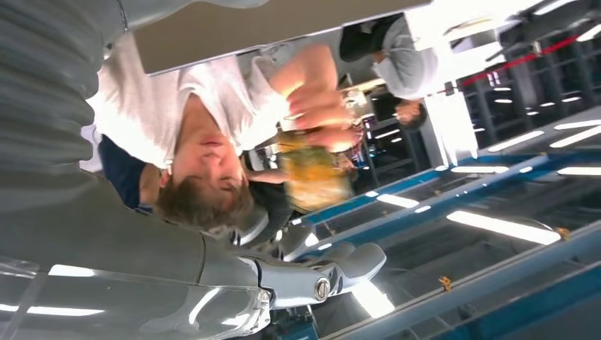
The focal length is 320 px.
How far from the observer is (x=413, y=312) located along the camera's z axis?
292.4cm

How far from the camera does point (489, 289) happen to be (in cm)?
295.6
